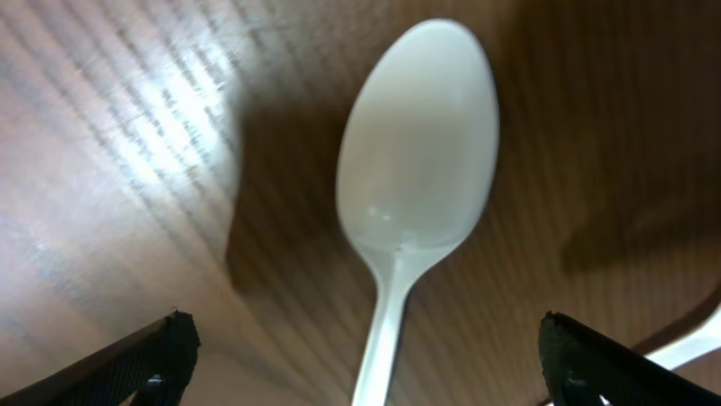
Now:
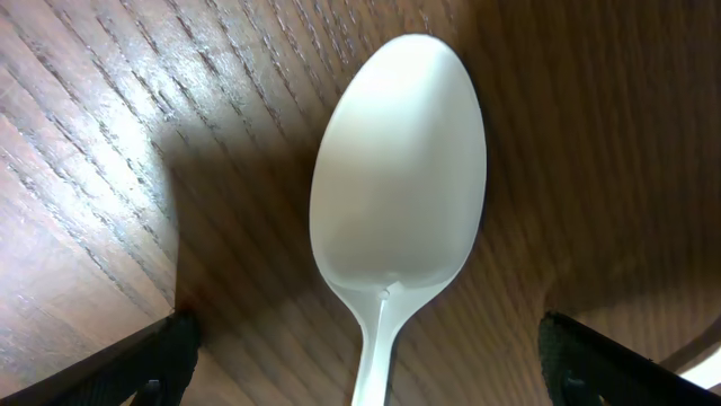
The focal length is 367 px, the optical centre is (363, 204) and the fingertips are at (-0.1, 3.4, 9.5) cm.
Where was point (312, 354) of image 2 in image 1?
[331, 305]
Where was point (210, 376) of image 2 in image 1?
[241, 319]
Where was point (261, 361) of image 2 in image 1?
[286, 308]
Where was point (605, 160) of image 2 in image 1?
[606, 141]
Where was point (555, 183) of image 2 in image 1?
[560, 160]
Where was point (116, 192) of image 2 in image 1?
[173, 150]
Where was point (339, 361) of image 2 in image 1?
[355, 316]
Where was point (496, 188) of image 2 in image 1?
[505, 163]
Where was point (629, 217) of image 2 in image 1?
[627, 194]
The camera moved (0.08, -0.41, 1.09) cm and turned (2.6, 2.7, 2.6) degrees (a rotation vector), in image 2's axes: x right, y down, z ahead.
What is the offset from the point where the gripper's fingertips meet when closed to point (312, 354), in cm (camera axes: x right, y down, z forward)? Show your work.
Same point in image 1: (331, 305)
Lens distortion: small
With the camera's turn undone = (331, 305) rotated by (-2.6, -2.7, -2.6) degrees = (318, 325)
Shift in y = 325 - 354 = -29 px
Pixels from centre = 325 - 204 = 121 px
Depth = (focal length * move down - pixels from centre * move ahead) / shift = (367 * (-0.41) - 121 * 1.09) / (-29) = (-150.47 - 131.89) / (-29) = -282.36 / (-29) = 9.7 cm
Right of the camera = (x - centre x) * depth / focal length = (312 - 363) * 9.7 / 367 = -1.3 cm
Down from the camera = (y - centre y) * depth / focal length = (354 - 204) * 9.7 / 367 = 4.0 cm
Offset = (right, down, depth) - fingertips = (-1.3, 4.0, 9.7) - (-0.1, 3.4, 9.5) = (-1.2, 0.6, 0.2) cm
Between the fingers? yes
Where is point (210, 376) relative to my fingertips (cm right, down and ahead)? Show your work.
Same point in image 1: (241, 319)
Lens distortion: small
With the camera's turn undone = (241, 319) rotated by (-2.6, -2.7, -2.6) degrees = (225, 346)
Shift in y = 346 - 376 = -30 px
Pixels from centre = 346 - 204 = 142 px
Depth = (focal length * move down - pixels from centre * move ahead) / shift = (367 * (-0.41) - 142 * 1.09) / (-30) = (-150.47 - 154.78) / (-30) = -305.25 / (-30) = 10.2 cm
Right of the camera = (x - centre x) * depth / focal length = (210 - 363) * 10.2 / 367 = -4.3 cm
Down from the camera = (y - centre y) * depth / focal length = (376 - 204) * 10.2 / 367 = 4.8 cm
Offset = (right, down, depth) - fingertips = (-4.3, 4.8, 10.2) - (-0.1, 3.4, 9.5) = (-4.2, 1.4, 0.7) cm
Between the fingers? maybe
